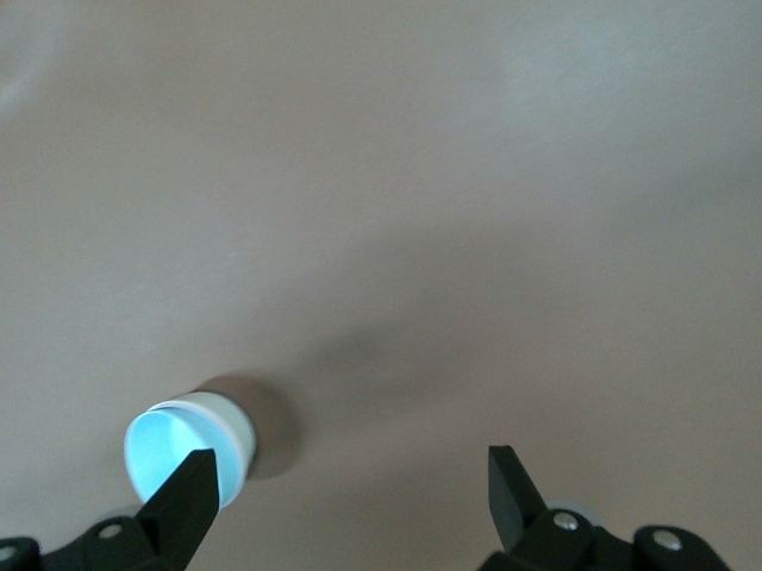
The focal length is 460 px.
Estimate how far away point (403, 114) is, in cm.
37.0
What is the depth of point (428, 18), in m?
0.349
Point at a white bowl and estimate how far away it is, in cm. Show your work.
Position in the image: (235, 430)
Edge pixels: (125, 441), (254, 455)
Size in the image = √((254 - 125)² + (455 - 441)²) = 130 px
Physical size ≈ 11.6 cm
Distance = focal length · physical size / size in the image = 460 · 11.6 / 130 = 41.0 cm
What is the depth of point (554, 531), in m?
0.100
